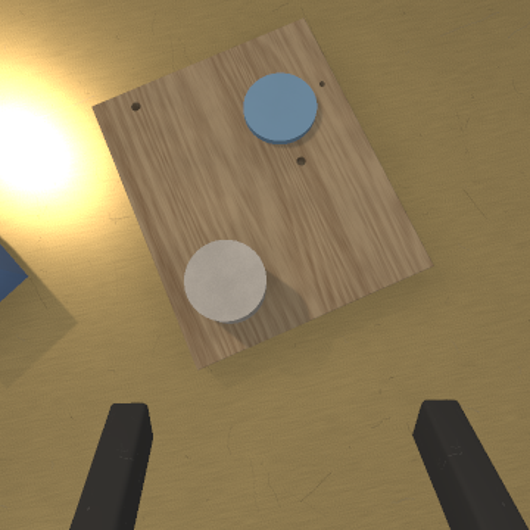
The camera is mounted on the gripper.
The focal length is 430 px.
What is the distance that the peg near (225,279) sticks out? 39 mm
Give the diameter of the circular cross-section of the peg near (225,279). 49 mm
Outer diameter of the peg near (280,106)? 52 mm
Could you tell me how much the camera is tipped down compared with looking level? 80°
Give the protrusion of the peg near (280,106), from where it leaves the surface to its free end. 6 mm
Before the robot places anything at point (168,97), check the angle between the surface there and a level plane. 0°
